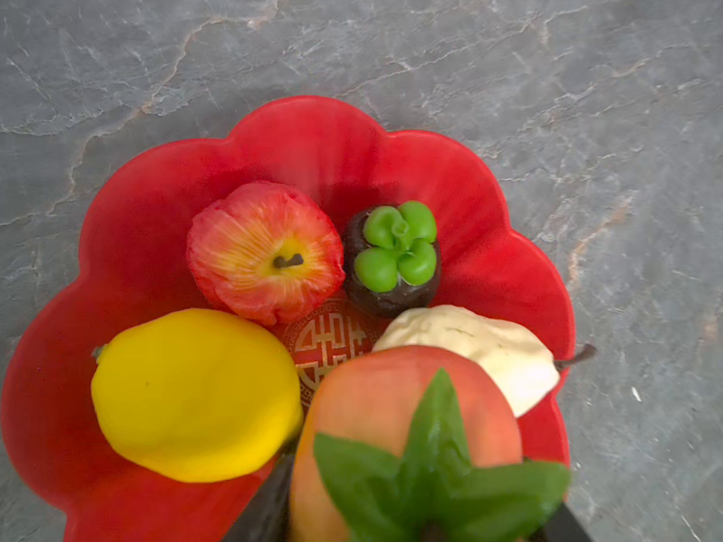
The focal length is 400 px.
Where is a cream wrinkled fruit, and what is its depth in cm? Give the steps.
Position in the image: (501, 345)
Endpoints: (398, 315), (553, 387)
Apparent size = √((553 − 398)² + (387 − 315)²) = 171 px
Physical size ≈ 7.9 cm
Distance from the camera = focal length × physical size / apparent size = 400 × 7.9 / 171 = 18.5 cm
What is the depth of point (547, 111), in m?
0.331
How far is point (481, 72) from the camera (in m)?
0.330
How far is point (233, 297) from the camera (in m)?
0.173
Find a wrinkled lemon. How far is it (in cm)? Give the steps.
Position in the image: (197, 379)
Endpoints: (175, 312), (219, 480)
Apparent size = √((219 − 175)² + (480 − 312)²) = 174 px
Physical size ≈ 7.1 cm
Distance from the camera = focal length × physical size / apparent size = 400 × 7.1 / 174 = 16.3 cm
